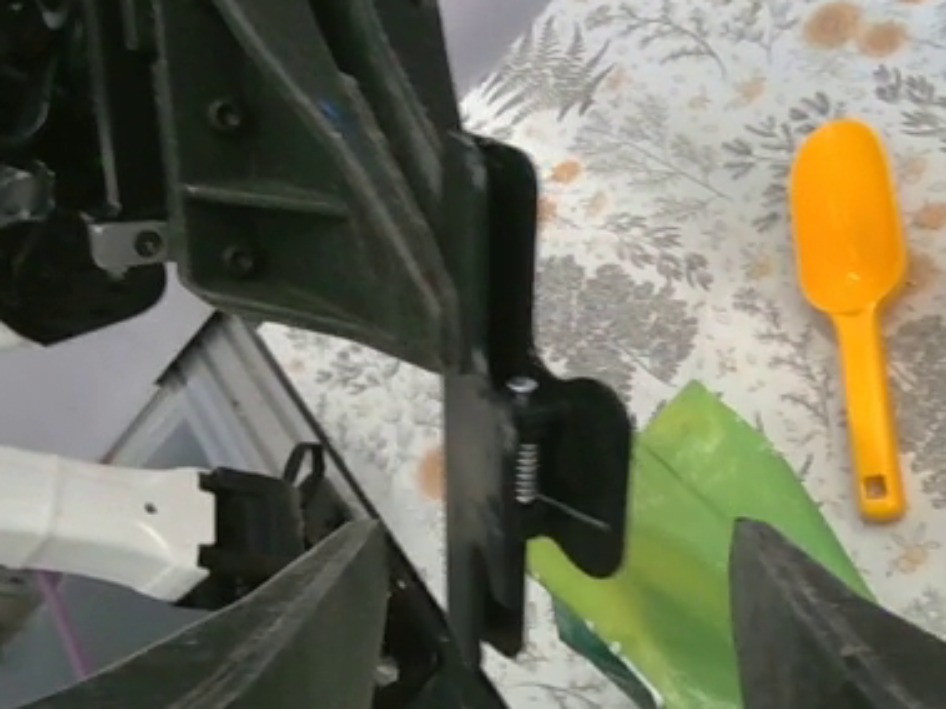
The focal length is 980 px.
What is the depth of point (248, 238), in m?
0.203
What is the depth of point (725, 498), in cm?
38.8
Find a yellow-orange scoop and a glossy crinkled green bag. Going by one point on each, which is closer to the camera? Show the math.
Yellow-orange scoop: at (842, 188), depth ≈ 54.3 cm
Glossy crinkled green bag: at (652, 625), depth ≈ 34.9 cm
Comparison: 34.9 < 54.3
Closer: glossy crinkled green bag
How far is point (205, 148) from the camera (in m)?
0.197
